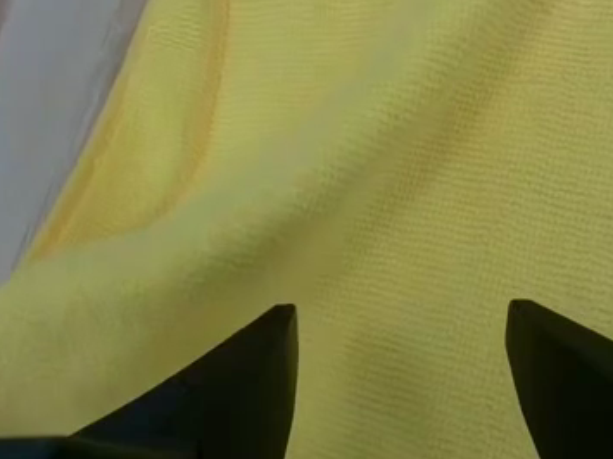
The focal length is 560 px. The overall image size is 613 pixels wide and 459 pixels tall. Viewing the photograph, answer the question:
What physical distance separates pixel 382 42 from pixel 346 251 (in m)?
0.058

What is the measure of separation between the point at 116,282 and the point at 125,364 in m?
0.023

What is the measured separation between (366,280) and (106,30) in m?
0.121

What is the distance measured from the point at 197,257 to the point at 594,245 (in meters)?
0.100

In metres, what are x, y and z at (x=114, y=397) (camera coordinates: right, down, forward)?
(-0.053, 0.047, 0.158)

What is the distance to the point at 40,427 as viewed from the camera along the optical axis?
0.530ft

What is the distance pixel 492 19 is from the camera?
0.468ft

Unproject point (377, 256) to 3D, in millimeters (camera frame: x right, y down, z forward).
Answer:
(19, 7, 145)

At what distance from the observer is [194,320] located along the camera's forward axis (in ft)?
0.505

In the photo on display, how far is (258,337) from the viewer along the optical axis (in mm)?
88

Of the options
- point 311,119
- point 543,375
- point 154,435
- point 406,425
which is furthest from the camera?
point 311,119

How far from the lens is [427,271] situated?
139 mm

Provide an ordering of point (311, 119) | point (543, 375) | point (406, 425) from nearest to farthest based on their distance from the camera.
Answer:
point (543, 375), point (406, 425), point (311, 119)

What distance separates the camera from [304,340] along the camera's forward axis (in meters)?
0.146

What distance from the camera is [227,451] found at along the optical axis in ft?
0.216

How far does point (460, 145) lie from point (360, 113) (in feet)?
0.090

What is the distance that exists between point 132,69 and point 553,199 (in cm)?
13.3

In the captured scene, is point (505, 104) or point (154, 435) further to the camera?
point (505, 104)

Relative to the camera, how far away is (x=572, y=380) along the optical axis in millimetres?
77

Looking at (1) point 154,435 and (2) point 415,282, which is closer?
(1) point 154,435

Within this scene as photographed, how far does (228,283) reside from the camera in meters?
0.151

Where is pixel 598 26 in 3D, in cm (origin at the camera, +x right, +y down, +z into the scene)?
(7.5, -5.2, 13.8)

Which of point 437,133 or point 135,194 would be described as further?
point 135,194
